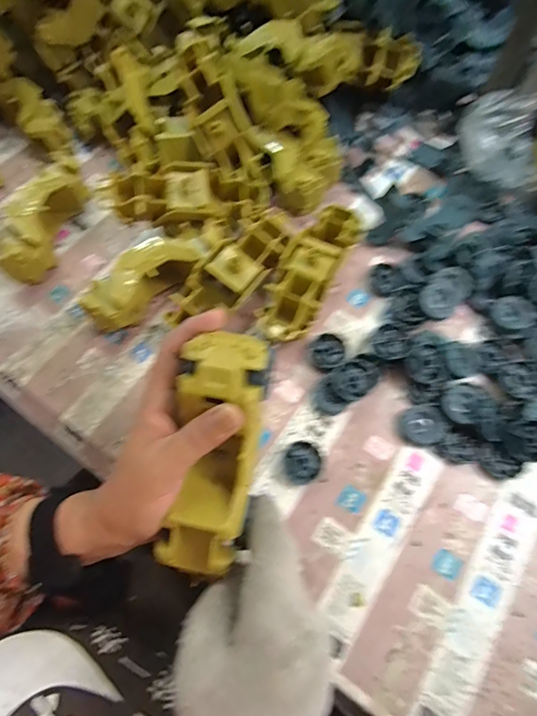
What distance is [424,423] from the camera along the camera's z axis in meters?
0.383

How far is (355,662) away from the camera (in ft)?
1.043

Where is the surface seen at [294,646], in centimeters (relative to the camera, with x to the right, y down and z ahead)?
(1.4, 15.8, 21.7)

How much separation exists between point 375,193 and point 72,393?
0.424 meters

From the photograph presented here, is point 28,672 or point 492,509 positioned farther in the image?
point 492,509

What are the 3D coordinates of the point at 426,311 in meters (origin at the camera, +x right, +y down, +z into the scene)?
(0.161, -0.047, 0.403)

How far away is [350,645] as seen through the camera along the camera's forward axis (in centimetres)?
32.3

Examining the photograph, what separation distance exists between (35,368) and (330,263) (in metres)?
0.334

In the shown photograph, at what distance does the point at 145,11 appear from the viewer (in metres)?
0.537

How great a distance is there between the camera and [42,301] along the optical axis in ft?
1.516

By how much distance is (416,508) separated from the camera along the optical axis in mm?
362

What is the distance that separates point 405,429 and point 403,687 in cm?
20.6

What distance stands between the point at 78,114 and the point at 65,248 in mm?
202

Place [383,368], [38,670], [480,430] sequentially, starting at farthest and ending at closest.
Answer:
[383,368] → [480,430] → [38,670]

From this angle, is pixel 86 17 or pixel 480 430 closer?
pixel 480 430

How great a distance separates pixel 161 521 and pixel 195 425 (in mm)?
67

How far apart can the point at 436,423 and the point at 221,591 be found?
0.245m

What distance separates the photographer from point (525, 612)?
333 millimetres

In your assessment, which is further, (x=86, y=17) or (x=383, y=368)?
(x=86, y=17)

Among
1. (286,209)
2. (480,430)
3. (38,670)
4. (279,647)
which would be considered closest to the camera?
(279,647)

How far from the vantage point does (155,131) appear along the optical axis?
19.10 inches

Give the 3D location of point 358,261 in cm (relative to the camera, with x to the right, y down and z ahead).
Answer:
(10.6, -11.4, 46.7)

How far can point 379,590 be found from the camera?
1.110 ft
